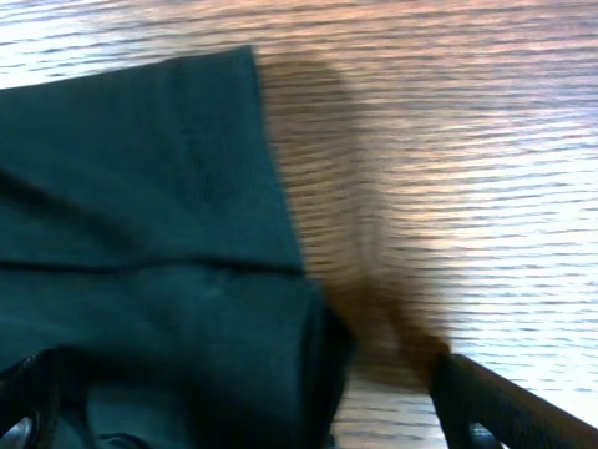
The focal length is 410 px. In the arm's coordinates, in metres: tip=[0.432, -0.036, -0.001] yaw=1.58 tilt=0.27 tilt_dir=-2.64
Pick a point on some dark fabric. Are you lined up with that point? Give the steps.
Dark fabric: at (76, 222)
Spot straight below the gripper: (259, 355)
Gap right in the picture ≈ -0.049 m
Gap up in the picture ≈ 0.031 m
Picture right, in the arm's axes = (cos(yaw), sin(yaw)) = (cos(1.58), sin(1.58)) = (-0.009, 1.000)
Picture up, in the arm's axes = (-sin(yaw), cos(yaw)) = (-1.000, -0.009)
Move = gap right × picture right + gap up × picture up = -0.049 × (-0.009, 1.000) + 0.031 × (-1.000, -0.009) = (-0.031, -0.049) m
Target = tip + move = (0.432, -0.036) + (-0.031, -0.049) = (0.401, -0.085) m
Length of the move = √((-0.031)² + (-0.049)²) = 0.058 m
Lined up (within 0.02 m)? 0.058 ≥ 0.02, so no
